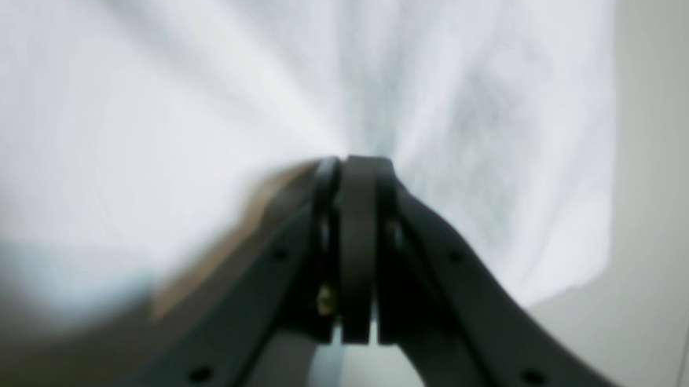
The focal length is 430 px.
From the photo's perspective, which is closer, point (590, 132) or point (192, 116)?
point (192, 116)

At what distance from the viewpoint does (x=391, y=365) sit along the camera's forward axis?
0.440 ft

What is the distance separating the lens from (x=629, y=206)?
0.169 m

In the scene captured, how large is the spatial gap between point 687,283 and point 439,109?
0.156m

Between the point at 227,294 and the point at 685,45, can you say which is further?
the point at 685,45

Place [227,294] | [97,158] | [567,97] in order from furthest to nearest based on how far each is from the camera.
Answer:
[567,97] → [97,158] → [227,294]

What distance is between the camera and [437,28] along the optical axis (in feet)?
0.428

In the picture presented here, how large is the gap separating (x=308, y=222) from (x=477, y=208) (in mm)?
69

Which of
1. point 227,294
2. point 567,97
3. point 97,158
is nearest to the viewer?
point 227,294

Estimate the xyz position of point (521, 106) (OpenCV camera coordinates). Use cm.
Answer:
(5.9, -2.9, 14.4)

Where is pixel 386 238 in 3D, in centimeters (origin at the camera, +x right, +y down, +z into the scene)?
(0.9, 1.0, 9.2)

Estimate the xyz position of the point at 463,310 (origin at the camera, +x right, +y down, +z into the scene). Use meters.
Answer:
(0.019, 0.019, 0.068)

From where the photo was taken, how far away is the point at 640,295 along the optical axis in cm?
17.6

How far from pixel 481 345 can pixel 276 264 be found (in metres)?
0.040

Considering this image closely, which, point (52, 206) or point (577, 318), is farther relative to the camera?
point (577, 318)

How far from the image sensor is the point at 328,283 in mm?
94

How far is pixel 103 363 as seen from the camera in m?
0.104

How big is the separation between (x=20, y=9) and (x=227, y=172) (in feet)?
0.172

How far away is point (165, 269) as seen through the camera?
0.354 feet

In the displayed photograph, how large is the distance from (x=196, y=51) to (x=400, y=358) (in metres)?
0.106

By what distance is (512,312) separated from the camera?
68 mm

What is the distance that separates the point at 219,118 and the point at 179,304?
0.158 feet

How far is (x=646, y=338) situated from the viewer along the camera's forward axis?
0.590ft
